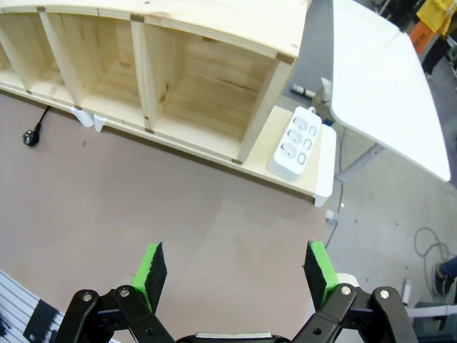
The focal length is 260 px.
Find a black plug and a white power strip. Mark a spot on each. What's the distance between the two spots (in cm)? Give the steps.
Black plug: pixel (31, 137), depth ≈ 48.9 cm
White power strip: pixel (288, 163), depth ≈ 50.1 cm
Gap across the image ≈ 59.6 cm
Depth gap = 50.1 - 48.9 = 1.2 cm
Total distance = √(gap across the image² + depth gap²) = √(59.6² + 1.2²) = 59.6 cm
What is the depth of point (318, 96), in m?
1.78
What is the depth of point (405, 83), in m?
0.94
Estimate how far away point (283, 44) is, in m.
0.27
